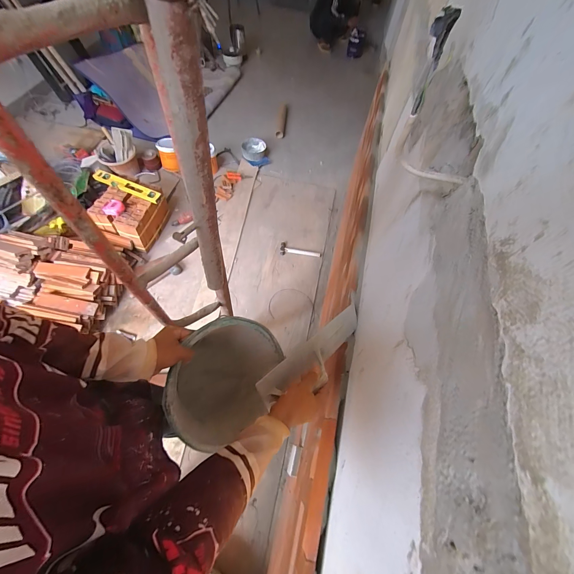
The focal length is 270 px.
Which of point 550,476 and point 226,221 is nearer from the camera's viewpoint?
point 550,476

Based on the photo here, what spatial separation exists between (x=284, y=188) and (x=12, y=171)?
68.14 inches

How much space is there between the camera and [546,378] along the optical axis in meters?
0.16

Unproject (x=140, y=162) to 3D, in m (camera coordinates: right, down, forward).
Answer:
(-1.019, -0.869, 1.863)

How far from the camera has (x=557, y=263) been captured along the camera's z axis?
17.1 cm

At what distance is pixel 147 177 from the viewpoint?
6.247 ft

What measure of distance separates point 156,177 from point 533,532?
227.3cm

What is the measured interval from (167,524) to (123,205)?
1543 millimetres

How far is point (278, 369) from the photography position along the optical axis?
0.54 metres

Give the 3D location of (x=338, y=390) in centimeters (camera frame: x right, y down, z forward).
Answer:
(12.0, 24.1, 62.2)

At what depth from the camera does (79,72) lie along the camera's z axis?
6.496 ft

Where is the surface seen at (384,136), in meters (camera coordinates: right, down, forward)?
(0.360, -0.559, 0.991)

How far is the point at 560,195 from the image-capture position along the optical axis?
18.3 cm

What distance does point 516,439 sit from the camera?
0.554 feet

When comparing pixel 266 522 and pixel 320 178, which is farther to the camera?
pixel 320 178

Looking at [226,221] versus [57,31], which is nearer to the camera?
[57,31]

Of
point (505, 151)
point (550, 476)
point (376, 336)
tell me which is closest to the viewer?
point (550, 476)

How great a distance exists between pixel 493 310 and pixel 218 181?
1.96 meters

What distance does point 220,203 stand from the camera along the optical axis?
185.1 cm

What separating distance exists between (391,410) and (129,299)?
4.873 feet

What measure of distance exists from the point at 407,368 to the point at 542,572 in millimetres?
214

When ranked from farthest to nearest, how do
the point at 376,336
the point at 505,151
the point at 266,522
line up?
the point at 266,522 → the point at 376,336 → the point at 505,151

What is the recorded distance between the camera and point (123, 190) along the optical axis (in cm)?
150.7
